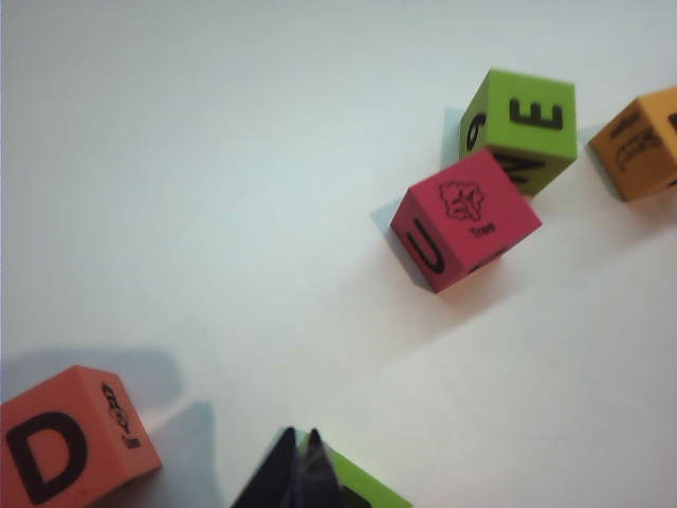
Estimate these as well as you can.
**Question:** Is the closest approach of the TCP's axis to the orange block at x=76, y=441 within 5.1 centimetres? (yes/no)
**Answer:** no

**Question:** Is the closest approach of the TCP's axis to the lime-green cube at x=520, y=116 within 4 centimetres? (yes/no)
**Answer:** no

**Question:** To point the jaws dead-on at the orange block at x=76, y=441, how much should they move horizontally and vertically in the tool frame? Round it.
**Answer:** left by 10 centimetres and down by 7 centimetres

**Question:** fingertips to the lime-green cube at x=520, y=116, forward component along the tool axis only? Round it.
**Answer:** 21 centimetres

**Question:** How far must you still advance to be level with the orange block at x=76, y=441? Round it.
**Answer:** 6 centimetres

